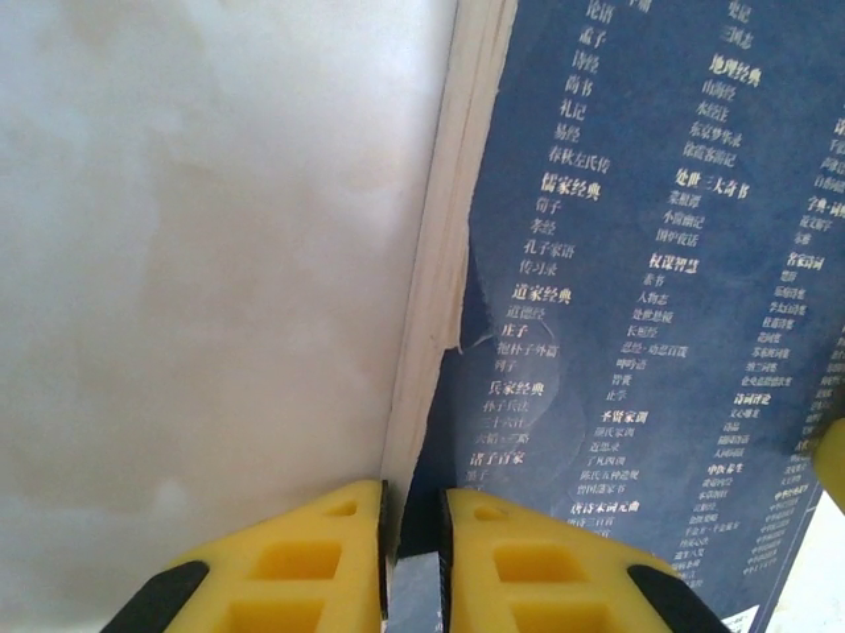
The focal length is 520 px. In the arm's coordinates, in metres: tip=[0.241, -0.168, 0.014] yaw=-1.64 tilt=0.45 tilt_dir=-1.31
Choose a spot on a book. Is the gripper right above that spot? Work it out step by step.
Book: at (635, 290)
Spot straight below the gripper: (418, 510)
Offset right in the picture ≈ 0.045 m
Offset up in the picture ≈ 0.036 m
Picture right, in the arm's axes = (cos(yaw), sin(yaw)) = (cos(-1.64), sin(-1.64)) = (-0.069, -0.998)
Picture up, in the arm's axes = (-sin(yaw), cos(yaw)) = (0.998, -0.069)
Move = offset right × picture right + offset up × picture up = 0.045 × (-0.069, -0.998) + 0.036 × (0.998, -0.069) = (0.033, -0.047) m
Goal = tip + move = (0.241, -0.168) + (0.033, -0.047) = (0.274, -0.215) m
Length of the move = √(0.033² + (-0.047)²) = 0.057 m
Lined up (within 0.02 m)? 0.057 ≥ 0.02, so no
